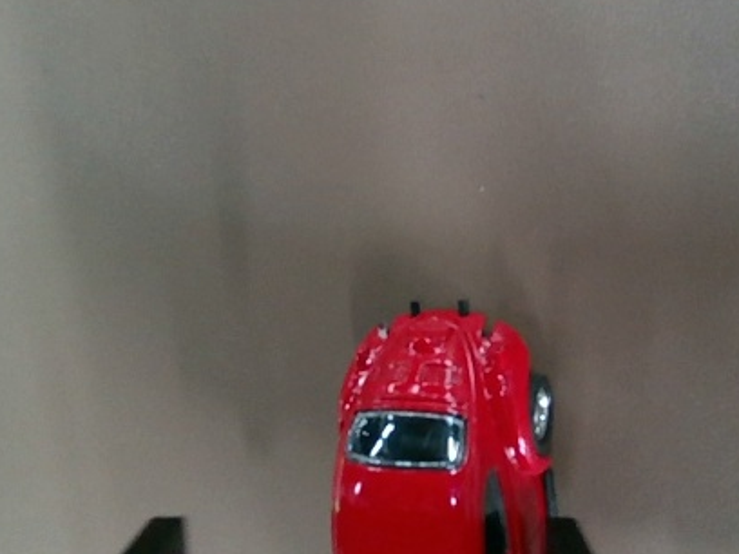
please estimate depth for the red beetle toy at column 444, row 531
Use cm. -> 12.6
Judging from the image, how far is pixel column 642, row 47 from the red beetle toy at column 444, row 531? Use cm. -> 9.9
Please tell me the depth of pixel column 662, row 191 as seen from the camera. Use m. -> 0.138
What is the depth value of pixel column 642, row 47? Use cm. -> 13.4
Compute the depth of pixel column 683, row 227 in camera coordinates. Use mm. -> 138
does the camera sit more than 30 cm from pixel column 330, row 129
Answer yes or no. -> No.
